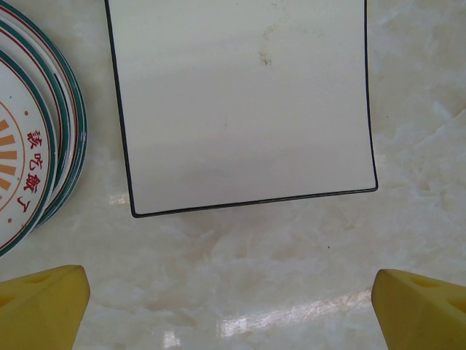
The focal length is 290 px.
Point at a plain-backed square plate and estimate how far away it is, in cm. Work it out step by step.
Location: (243, 102)
Endpoints: (118, 109), (368, 94)
Size in pixels = sqrt((368 - 118)**2 + (109 - 94)**2) = 250 px
True size ~ 22.9 cm
Depth = focal length * true size / size in pixels = 290 * 22.9 / 250 = 26.6 cm
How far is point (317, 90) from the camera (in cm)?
26.3
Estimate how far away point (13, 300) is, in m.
0.069
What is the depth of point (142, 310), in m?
0.268
